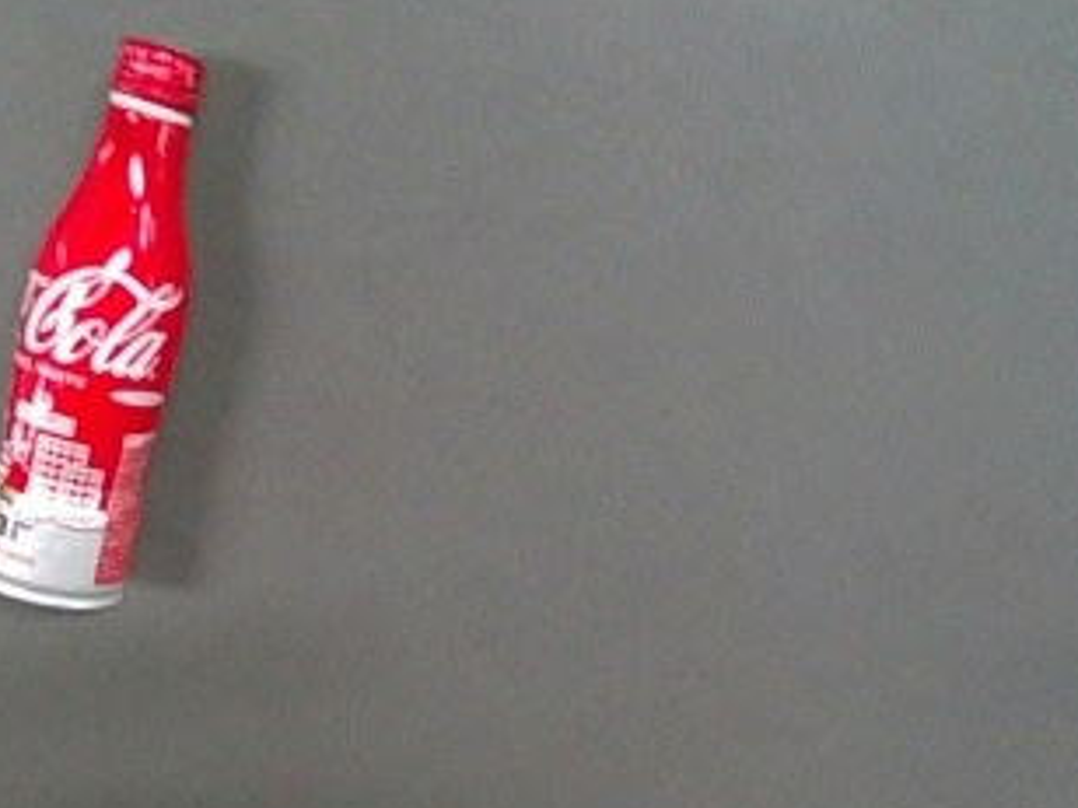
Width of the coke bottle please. 5.1 cm
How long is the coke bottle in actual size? 18.5 cm
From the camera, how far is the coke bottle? 42.9 cm
